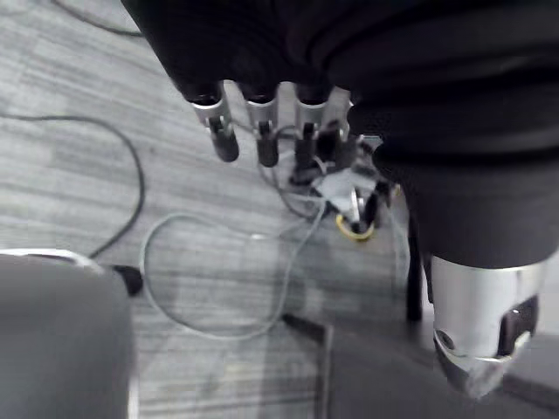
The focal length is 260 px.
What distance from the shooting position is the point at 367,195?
0.82 metres

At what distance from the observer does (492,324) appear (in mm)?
75

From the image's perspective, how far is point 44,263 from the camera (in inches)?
7.46

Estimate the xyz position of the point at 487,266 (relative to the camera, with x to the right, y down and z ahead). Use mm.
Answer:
(49, 12, 65)

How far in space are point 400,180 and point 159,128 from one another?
0.68 metres

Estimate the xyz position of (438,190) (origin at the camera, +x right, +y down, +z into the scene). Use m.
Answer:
(0.035, -0.006, 0.061)

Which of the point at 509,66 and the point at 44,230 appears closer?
the point at 509,66

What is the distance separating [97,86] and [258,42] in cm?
68.5

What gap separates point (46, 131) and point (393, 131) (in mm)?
706

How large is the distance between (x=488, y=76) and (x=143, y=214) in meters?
0.64

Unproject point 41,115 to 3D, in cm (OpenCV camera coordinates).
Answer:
(-49.5, -20.6, 52.7)

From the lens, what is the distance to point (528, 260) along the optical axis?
6.1 centimetres

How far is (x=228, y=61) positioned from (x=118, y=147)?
2.002 feet

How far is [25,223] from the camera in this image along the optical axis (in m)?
0.49

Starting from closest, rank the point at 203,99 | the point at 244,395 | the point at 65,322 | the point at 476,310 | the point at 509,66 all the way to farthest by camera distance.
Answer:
the point at 509,66 → the point at 476,310 → the point at 203,99 → the point at 65,322 → the point at 244,395

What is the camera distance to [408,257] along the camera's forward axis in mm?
959

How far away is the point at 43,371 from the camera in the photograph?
0.14 m

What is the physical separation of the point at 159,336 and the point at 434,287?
2.039 ft

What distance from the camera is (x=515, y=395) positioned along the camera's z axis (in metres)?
0.21

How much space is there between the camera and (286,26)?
67mm

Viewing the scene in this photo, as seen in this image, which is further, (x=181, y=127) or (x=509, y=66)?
(x=181, y=127)

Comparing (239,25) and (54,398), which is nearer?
(239,25)

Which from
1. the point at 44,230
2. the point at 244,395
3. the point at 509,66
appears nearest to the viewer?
the point at 509,66
